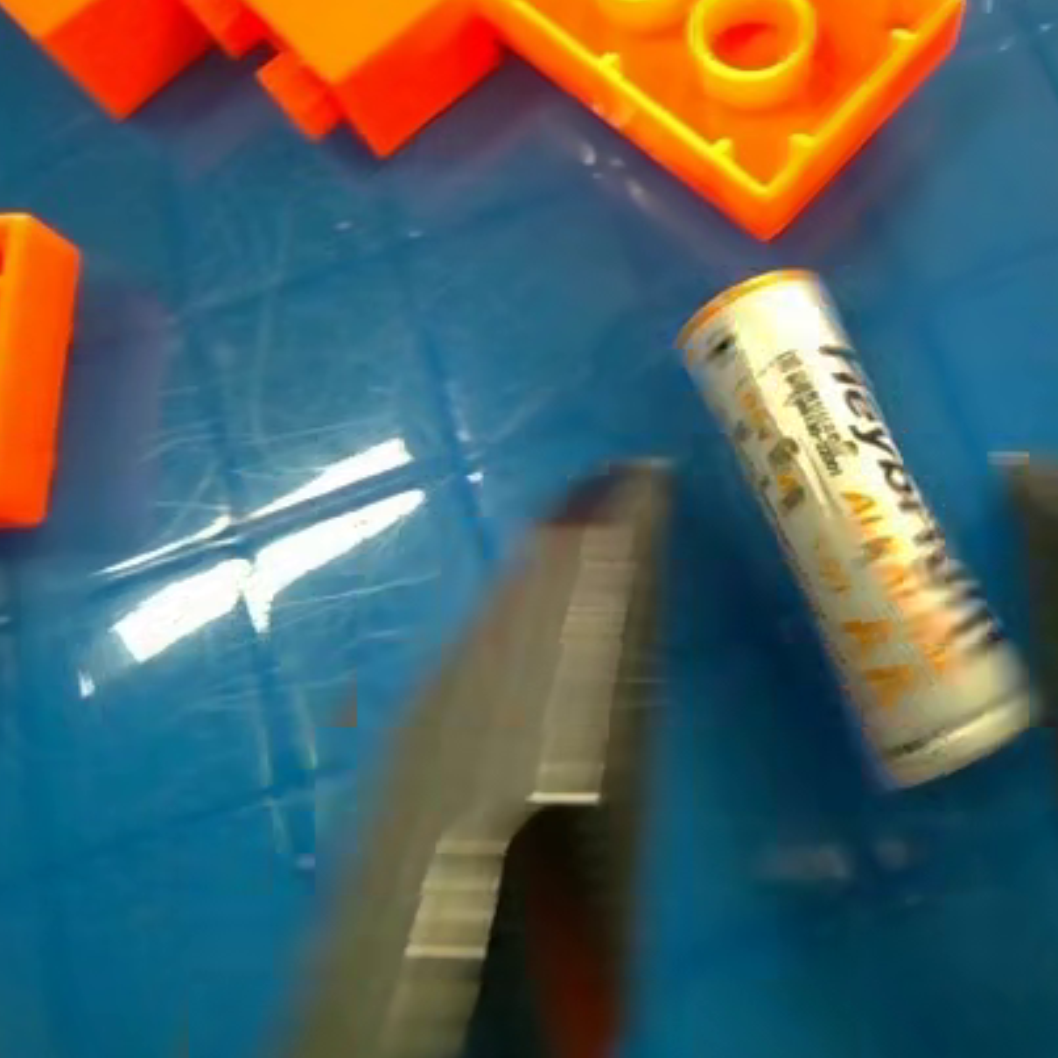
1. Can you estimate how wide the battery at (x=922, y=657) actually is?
1.4 cm
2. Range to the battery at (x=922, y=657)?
9.4 cm
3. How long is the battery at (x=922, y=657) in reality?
5.1 cm
